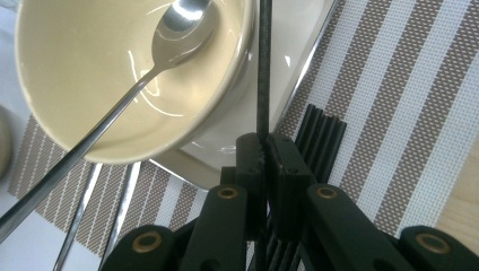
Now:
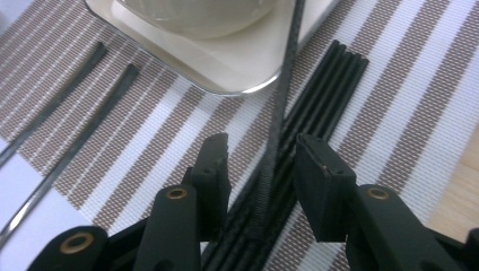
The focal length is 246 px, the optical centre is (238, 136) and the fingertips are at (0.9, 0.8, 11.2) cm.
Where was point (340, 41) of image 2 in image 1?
[315, 105]
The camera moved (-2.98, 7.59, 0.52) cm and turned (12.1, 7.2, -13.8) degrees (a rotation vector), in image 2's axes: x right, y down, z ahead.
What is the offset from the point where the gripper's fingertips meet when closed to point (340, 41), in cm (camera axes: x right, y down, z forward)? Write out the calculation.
In image 1: (315, 105)
Lens distortion: small
With the camera's turn undone = (315, 105) rotated by (-12.1, -7.2, 13.8) degrees = (281, 172)
Disparity in y = 172 - 41 = 131 px
Pixels from centre = 172 - 136 = 36 px
Depth = (focal length * move down - pixels from centre * move ahead) / disparity = (246 * 7.59 - 36 * 0.52) / 131 = (1867.14 - 18.72) / 131 = 1848.42 / 131 = 14.1 cm
Right of the camera = (x - centre x) * depth / focal length = (340 - 238) * 14.1 / 246 = 5.8 cm
Down from the camera = (y - centre y) * depth / focal length = (41 - 136) * 14.1 / 246 = -5.4 cm
From the fingertips = (right, down, depth) - fingertips = (5.8, -5.4, 14.1) - (0.9, 0.8, 11.2) = (4.9, -6.2, 2.9) cm
Between the fingers? no
